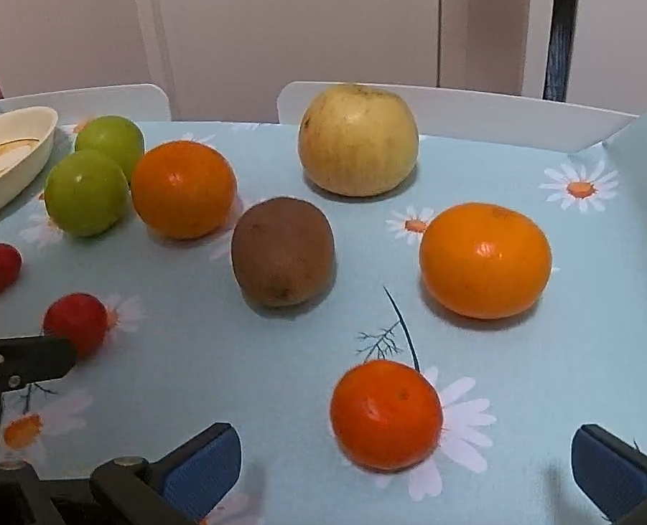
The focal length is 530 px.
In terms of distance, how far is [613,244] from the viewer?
266mm

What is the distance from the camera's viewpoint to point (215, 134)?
16.21 inches

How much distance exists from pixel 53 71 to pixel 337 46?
27.48 inches

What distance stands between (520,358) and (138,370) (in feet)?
0.561

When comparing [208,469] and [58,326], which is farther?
[58,326]

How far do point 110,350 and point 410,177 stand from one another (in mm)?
207

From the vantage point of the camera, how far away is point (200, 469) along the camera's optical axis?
112 mm

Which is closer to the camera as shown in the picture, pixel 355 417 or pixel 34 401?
pixel 355 417

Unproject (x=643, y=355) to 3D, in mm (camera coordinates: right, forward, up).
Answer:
(141, 205, -40)

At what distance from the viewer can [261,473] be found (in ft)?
0.615

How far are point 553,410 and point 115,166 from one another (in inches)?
10.99

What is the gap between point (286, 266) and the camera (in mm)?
236

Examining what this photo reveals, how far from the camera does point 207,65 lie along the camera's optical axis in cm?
139.4

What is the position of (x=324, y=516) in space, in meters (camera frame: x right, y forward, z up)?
(-0.002, 0.171, -0.087)

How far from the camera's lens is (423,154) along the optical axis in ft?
1.167

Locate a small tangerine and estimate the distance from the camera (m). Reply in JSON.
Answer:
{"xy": [385, 415], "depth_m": 0.170}

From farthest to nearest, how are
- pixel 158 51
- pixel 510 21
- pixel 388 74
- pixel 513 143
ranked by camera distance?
pixel 158 51 → pixel 388 74 → pixel 510 21 → pixel 513 143

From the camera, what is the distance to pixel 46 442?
0.205 m
